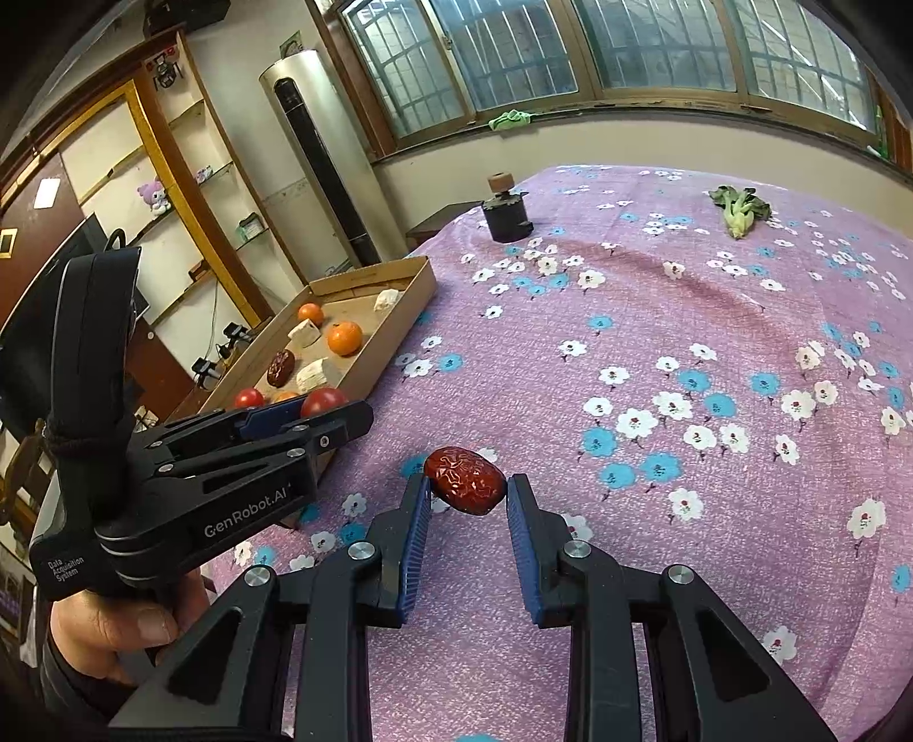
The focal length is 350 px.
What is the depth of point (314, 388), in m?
0.278
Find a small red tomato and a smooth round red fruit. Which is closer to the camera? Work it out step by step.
Small red tomato: pixel (321, 400), depth ≈ 17.3 cm
Smooth round red fruit: pixel (467, 483), depth ≈ 11.7 cm
Compare the depths: 11.7 < 17.3
Closer to the camera: smooth round red fruit
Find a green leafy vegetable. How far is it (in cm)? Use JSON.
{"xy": [740, 207], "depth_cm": 29.8}
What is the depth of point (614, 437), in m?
0.195
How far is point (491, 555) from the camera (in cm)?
17.0
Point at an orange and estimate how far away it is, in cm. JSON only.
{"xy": [343, 338], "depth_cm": 32.2}
